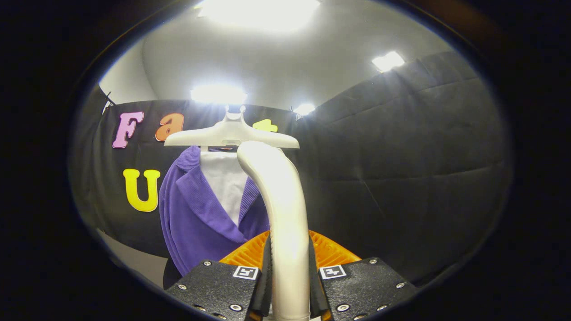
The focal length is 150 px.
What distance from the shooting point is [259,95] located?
278.9cm

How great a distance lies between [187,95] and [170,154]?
98.59 inches

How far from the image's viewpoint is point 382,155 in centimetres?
52.5

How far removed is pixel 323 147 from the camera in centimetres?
92.0

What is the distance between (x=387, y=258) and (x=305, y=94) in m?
3.233

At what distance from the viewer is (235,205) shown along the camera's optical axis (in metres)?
0.302

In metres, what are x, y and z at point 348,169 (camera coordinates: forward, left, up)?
(0.700, -0.321, -0.048)

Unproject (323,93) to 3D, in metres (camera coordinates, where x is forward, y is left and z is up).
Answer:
(2.773, -0.785, 1.645)

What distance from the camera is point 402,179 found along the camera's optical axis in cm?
42.6

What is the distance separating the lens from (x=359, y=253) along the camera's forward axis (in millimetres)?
509

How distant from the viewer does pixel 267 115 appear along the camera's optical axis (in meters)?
1.224

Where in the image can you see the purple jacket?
[195,219]

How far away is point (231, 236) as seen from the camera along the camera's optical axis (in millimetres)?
255

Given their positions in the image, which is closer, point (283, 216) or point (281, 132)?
point (283, 216)

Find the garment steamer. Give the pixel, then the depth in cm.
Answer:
(285, 214), 11.2 cm

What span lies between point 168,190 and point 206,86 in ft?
9.389

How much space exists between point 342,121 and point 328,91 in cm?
242.2

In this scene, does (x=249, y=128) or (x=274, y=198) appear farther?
(x=249, y=128)

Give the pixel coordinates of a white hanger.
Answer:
[230,136]

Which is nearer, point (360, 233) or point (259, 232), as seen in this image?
point (259, 232)
